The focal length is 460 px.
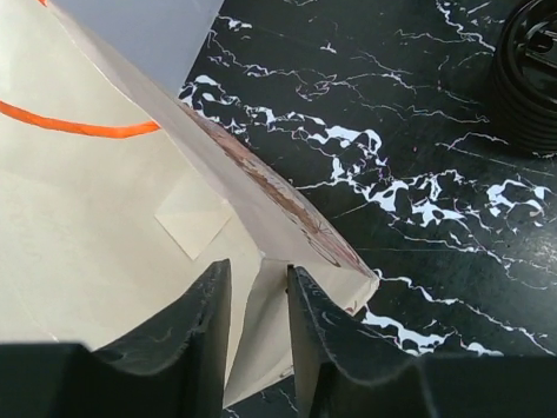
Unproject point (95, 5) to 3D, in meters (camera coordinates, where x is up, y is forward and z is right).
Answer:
(0.158, 0.352, -0.141)

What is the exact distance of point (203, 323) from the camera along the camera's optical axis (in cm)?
9.2

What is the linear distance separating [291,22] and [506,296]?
1.007 ft

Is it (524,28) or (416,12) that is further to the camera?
(416,12)

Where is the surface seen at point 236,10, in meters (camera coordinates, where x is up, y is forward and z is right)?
(0.202, 0.467, -0.043)

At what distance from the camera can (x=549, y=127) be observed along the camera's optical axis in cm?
29.5

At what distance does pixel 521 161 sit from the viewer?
0.36m

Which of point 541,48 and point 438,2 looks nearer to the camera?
point 541,48

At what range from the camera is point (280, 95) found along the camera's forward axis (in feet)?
1.43

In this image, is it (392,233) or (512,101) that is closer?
(512,101)

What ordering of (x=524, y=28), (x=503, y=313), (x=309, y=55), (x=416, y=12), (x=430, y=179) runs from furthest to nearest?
(x=309, y=55)
(x=416, y=12)
(x=430, y=179)
(x=503, y=313)
(x=524, y=28)

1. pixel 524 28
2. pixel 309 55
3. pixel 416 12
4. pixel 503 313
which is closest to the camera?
pixel 524 28

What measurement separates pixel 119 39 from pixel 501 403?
41.3cm

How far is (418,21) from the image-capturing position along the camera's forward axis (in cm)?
40.0

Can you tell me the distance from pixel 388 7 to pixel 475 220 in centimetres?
20.3

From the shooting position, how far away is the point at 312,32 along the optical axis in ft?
1.42

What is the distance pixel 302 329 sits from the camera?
104 mm

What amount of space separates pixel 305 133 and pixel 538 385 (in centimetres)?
39.7

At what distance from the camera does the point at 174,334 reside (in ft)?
0.28

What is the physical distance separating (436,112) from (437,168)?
0.157 feet

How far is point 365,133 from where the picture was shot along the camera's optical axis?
0.40m

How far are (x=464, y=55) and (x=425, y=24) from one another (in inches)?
1.77

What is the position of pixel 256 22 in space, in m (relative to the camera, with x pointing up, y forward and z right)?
(0.184, 0.456, -0.022)
